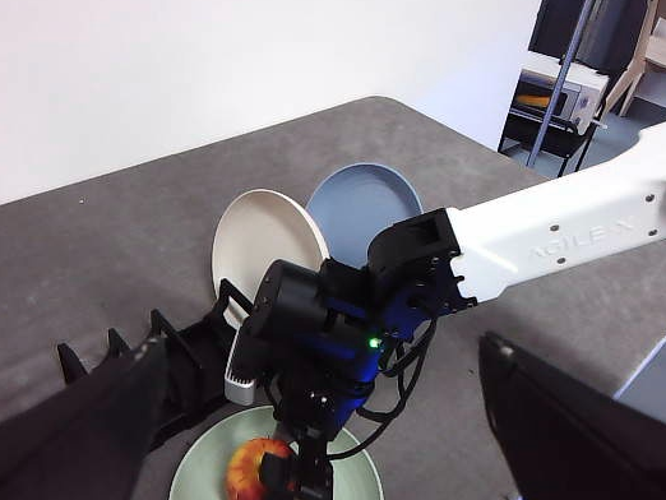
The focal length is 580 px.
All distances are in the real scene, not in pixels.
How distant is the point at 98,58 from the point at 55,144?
5.94 inches

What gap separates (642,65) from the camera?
102.80 inches

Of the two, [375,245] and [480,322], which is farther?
[480,322]

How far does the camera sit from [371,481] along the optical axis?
0.578m

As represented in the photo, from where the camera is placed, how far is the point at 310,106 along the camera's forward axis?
47.81 inches

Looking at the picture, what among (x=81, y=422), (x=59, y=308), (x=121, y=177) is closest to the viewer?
(x=81, y=422)

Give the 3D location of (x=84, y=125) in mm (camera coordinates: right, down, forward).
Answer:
(-391, -196, 905)

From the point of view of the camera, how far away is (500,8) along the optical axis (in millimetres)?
1467

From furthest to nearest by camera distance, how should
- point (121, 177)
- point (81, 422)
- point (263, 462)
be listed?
point (121, 177) → point (263, 462) → point (81, 422)

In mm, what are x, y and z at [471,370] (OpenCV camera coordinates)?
(170, 149, 722)

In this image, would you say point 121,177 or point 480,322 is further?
point 121,177

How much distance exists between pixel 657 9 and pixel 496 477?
98.66 inches

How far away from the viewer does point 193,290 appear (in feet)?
2.553

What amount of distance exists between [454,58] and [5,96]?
1042 mm

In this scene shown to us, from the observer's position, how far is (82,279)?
0.770 metres

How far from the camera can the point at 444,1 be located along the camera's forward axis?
131.0 cm

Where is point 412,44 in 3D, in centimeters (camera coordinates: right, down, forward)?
(18.2, -47.0, 131.6)

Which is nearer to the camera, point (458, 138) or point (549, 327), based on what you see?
point (549, 327)

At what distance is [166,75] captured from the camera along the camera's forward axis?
0.949m

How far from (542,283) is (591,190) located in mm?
501

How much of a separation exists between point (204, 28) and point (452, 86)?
2.554 feet

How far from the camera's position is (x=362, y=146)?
1132mm

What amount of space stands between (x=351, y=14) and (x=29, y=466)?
1175 millimetres
